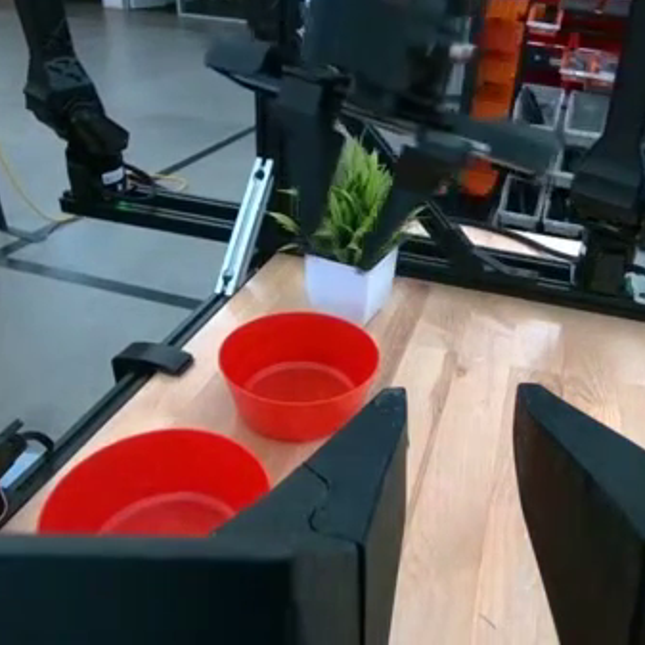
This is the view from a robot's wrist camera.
gripper aperture needed for the top bowl at pixel 301,356? (Unit: mm) Digits only.
112
Can you tell how far the plant at pixel 360,186 is from the camera? (Unit: mm) Digits only.
523
